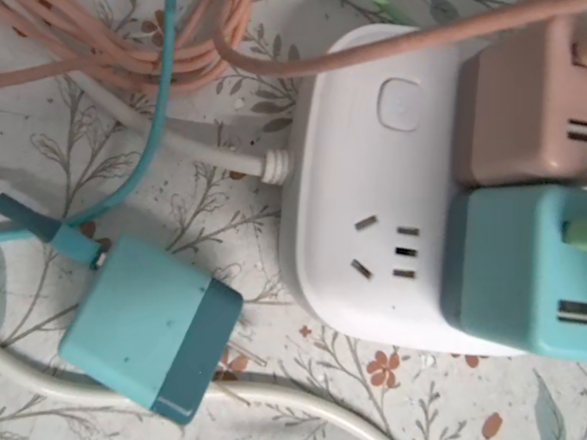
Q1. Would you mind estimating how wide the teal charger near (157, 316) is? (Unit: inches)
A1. 1.7 inches

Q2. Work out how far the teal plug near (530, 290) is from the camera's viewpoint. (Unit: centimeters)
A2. 14.3 centimeters

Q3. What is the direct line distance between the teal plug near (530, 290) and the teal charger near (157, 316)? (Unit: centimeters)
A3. 10.2 centimeters

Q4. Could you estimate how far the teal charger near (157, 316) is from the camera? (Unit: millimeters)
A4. 175 millimeters

